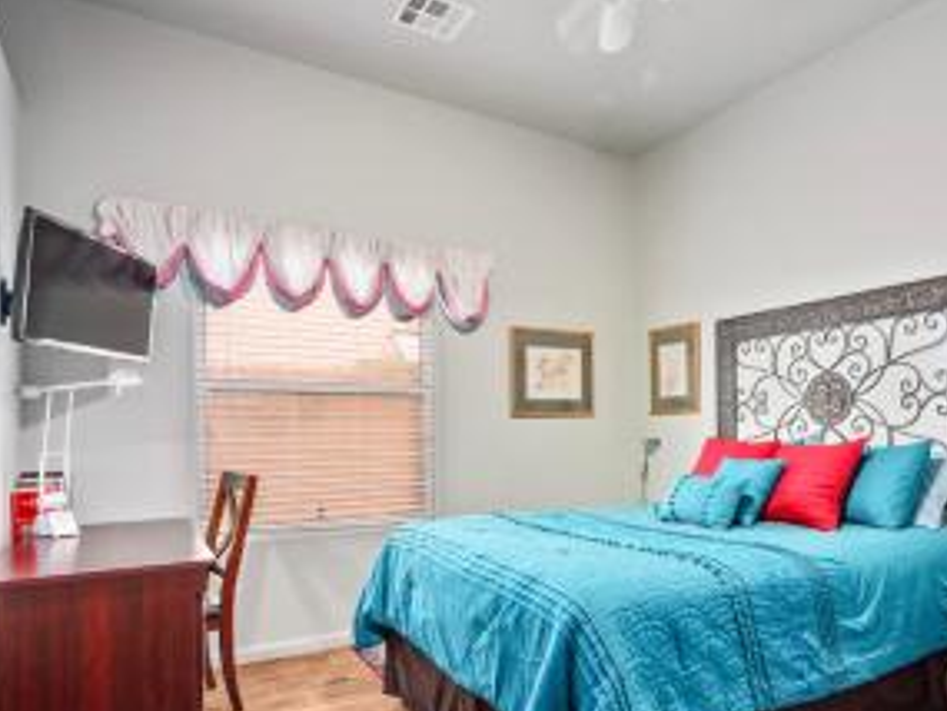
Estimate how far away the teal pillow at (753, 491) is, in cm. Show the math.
Opposite edges: (714, 477), (780, 477)
Real span ~ 29.0 cm
Apparent span = 780 - 714 = 66 px
Focal length ~ 700 px
Distance from the camera = focal length * real span / apparent span = 700 * 29.0 / 66 = 307.6 cm
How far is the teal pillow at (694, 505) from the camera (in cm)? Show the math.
Opposite edges: (658, 505), (736, 518)
Real span ~ 35.1 cm
Apparent span = sqrt((736 - 658)**2 + (518 - 505)**2) = 79 px
Distance from the camera = focal length * real span / apparent span = 700 * 35.1 / 79 = 311.0 cm
